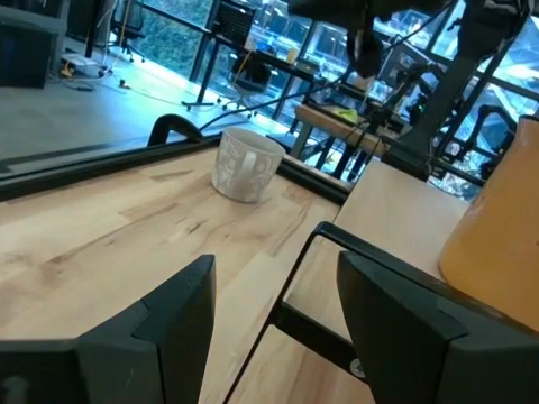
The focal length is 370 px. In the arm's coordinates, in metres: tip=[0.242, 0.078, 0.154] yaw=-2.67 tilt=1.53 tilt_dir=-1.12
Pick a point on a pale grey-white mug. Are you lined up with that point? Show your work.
Pale grey-white mug: at (246, 165)
Spot straight below the gripper: below the picture
Error right in the picture ~ 0.029 m
Error up in the picture ~ 0.423 m
Picture right, in the arm's axes = (cos(yaw), sin(yaw)) = (cos(-2.67), sin(-2.67)) = (-0.891, -0.454)
Picture up, in the arm's axes = (-sin(yaw), cos(yaw)) = (0.454, -0.891)
Move = error right * picture right + error up * picture up = 0.029 * (-0.891, -0.454) + 0.423 * (0.454, -0.891) = (0.166, -0.390) m
New position = tip + move = (0.242, 0.078) + (0.166, -0.390) = (0.408, -0.312) m
Distance to move = sqrt(0.166**2 + (-0.390)**2) = 0.424 m
Lined up (within 0.02 m)? 0.424 >= 0.02, so no
